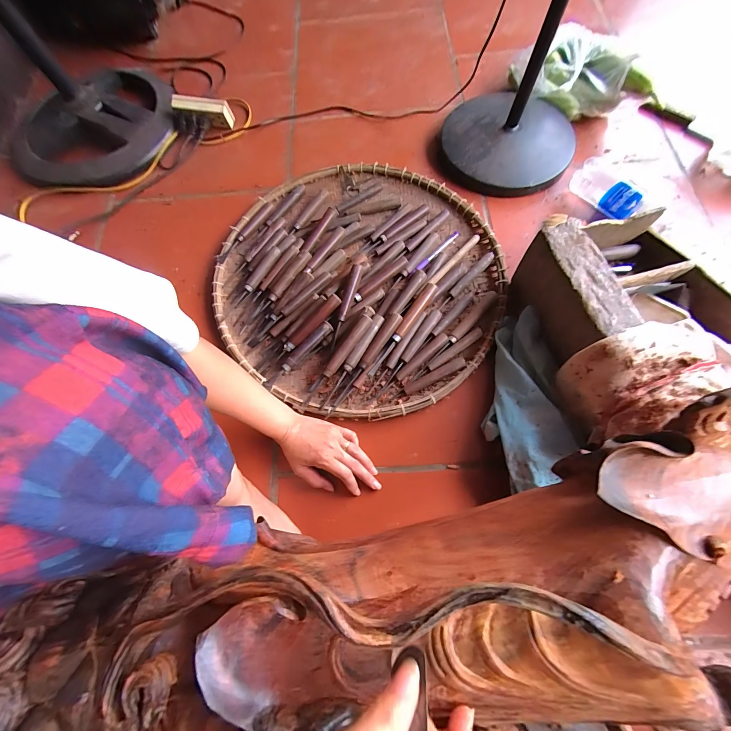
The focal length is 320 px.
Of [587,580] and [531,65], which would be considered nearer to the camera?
[587,580]

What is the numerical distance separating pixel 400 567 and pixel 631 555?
0.489ft

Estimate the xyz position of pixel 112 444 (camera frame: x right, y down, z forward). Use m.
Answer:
(-0.116, 0.036, 0.148)

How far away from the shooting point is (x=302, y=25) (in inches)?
41.00

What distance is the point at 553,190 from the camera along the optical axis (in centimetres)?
66.3

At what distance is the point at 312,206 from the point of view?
683 mm

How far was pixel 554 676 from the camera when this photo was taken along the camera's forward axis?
0.633 feet

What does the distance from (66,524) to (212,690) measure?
0.510ft

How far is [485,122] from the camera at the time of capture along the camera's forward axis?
2.204 ft

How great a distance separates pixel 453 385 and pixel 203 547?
417 millimetres

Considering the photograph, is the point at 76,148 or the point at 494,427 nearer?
the point at 494,427

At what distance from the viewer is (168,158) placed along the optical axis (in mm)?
770

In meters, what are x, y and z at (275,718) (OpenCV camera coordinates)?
(-0.056, 0.219, 0.200)

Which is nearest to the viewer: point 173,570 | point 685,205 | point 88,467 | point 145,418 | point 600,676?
point 88,467

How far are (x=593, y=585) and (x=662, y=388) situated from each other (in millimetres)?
270

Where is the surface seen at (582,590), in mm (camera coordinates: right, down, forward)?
(134, 139, 199)

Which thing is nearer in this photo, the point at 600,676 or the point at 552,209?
the point at 600,676

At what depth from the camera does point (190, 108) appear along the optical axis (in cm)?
76.2

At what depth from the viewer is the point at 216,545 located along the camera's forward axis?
0.17 metres

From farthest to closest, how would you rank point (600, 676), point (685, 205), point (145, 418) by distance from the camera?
point (685, 205)
point (600, 676)
point (145, 418)

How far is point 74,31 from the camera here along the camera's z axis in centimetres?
92.9

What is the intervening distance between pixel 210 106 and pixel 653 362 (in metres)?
1.00

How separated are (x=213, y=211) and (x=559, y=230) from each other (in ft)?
2.25
